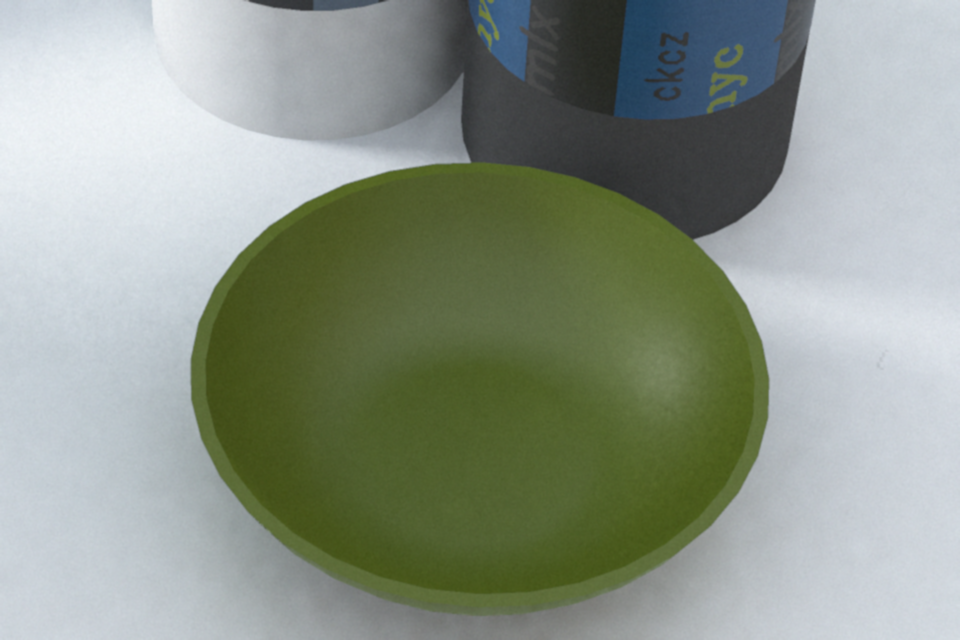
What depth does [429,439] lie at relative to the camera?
0.58 metres

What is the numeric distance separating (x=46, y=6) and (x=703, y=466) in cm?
20.9

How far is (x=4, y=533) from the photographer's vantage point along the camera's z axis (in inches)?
22.31

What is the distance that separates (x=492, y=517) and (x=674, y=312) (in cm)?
5.9

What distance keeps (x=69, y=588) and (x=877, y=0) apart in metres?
0.25

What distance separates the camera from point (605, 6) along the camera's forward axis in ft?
1.88

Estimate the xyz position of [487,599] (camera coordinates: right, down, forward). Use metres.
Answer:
(0.001, 0.052, 0.523)

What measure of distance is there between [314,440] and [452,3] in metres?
0.12

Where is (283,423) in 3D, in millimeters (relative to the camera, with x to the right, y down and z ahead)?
(-40, 21, 576)

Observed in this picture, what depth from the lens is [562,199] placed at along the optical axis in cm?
59.6

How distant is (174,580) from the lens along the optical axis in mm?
561

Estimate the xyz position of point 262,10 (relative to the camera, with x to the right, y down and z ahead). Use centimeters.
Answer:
(-4.8, -6.8, 61.5)

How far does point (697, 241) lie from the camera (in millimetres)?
628

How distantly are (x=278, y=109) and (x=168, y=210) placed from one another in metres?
0.04

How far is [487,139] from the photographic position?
62.7 cm

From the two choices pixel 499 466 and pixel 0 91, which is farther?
pixel 0 91

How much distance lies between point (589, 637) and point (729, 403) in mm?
55

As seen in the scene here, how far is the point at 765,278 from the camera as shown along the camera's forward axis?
62.2cm

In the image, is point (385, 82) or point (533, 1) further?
point (385, 82)

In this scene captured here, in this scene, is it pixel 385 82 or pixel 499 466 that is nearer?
pixel 499 466

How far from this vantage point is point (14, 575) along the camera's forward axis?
1.837ft
